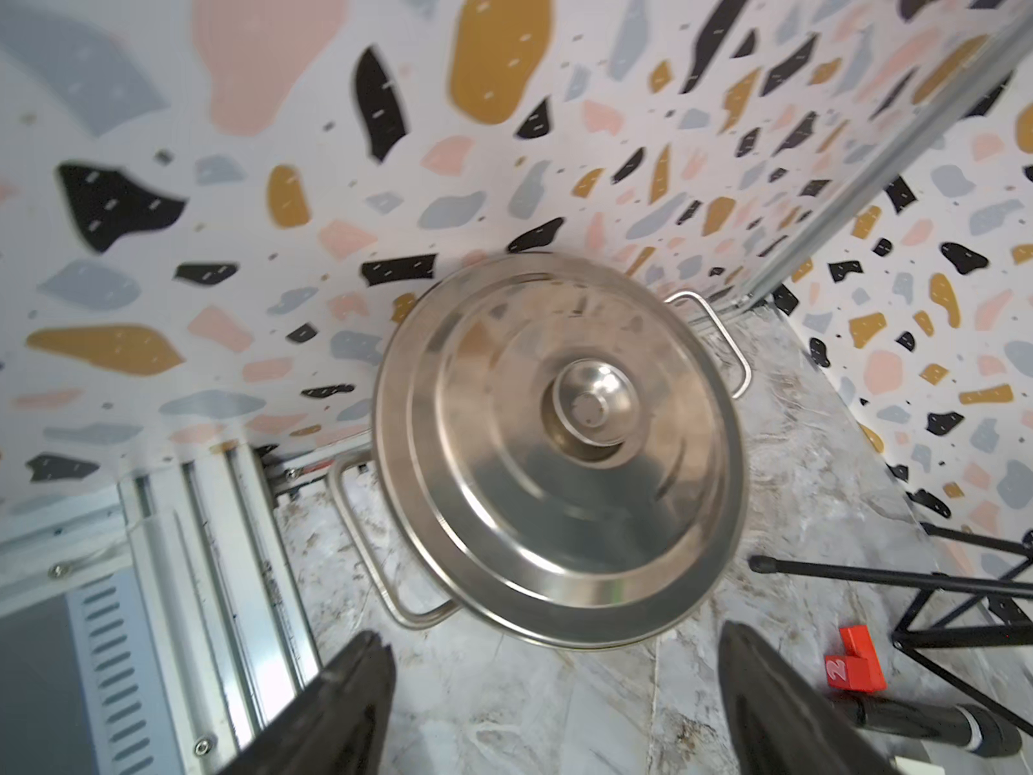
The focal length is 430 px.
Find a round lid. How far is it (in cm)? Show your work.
Position in the image: (547, 482)
Edge pixels: (479, 264), (639, 641)
Size in the image = √((639 − 479)² + (641 − 264)²) = 410 px
Actual size ≈ 25.8 cm
Distance from the camera = focal length × actual size / size in the image = 430 × 25.8 / 410 = 27.1 cm
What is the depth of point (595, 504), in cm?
26.6
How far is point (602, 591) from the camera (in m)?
0.25
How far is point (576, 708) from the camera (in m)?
0.37
